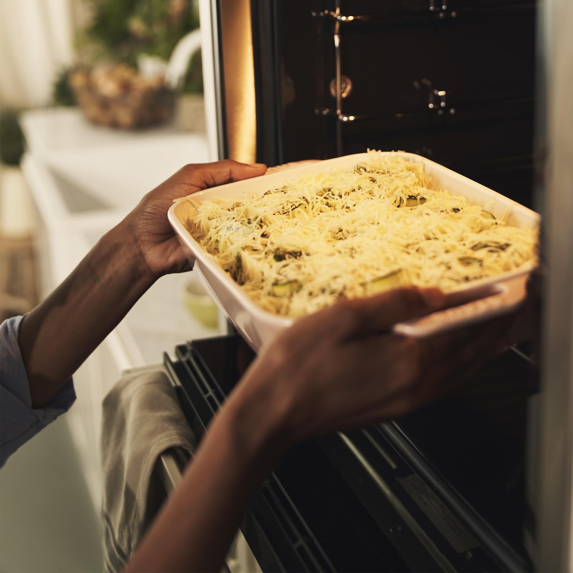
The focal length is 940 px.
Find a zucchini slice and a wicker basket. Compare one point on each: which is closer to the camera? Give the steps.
Zucchini slice: pixel (384, 282), depth ~ 74.5 cm
Wicker basket: pixel (121, 97), depth ~ 268.8 cm
Compare the depths: 74.5 < 268.8
Answer: zucchini slice
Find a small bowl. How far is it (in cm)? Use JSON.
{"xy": [200, 304], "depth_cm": 157.8}
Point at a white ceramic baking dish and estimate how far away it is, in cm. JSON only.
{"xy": [440, 321], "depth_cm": 69.9}
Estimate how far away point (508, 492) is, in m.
0.83
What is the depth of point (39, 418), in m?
1.07
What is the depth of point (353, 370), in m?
0.70
